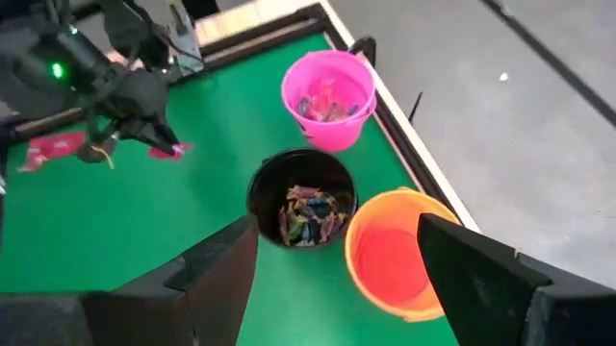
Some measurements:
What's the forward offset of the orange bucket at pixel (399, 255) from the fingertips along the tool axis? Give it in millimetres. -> 308 mm from the fingertips.
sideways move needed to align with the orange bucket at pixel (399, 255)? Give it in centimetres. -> Estimate: 12.1 cm right.
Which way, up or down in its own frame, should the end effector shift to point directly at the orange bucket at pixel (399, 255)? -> Shift down.
